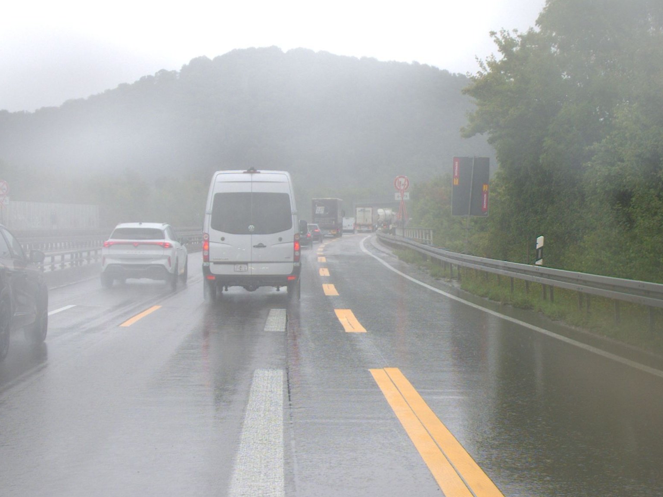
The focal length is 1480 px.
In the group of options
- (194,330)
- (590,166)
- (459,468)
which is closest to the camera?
(459,468)

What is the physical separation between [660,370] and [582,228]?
94.1ft

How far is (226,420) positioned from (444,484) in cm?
2008

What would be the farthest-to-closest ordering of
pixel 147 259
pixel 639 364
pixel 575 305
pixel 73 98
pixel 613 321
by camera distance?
pixel 73 98 > pixel 147 259 > pixel 575 305 > pixel 613 321 > pixel 639 364

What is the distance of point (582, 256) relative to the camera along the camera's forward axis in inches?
1573

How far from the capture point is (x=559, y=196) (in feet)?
166

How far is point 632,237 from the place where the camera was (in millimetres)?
36834

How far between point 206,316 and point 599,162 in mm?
19787

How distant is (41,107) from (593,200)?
3133cm

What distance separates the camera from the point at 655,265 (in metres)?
32.4

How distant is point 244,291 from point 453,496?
67.4 ft

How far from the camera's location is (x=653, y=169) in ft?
115

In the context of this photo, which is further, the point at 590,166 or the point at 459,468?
the point at 590,166

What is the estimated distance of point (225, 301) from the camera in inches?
1128

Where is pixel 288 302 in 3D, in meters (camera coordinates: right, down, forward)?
(-0.83, 1.03, 28.38)

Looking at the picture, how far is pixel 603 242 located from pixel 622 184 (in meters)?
2.86

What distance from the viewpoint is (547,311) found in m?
27.1

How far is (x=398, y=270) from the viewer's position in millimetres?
68952

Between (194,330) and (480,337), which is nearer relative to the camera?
(194,330)

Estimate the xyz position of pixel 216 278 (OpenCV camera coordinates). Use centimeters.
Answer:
(-223, 57, 2849)

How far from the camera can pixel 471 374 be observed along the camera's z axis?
68.7 meters

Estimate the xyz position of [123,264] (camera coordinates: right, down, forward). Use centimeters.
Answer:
(-486, 38, 3444)

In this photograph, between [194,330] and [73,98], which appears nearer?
[194,330]
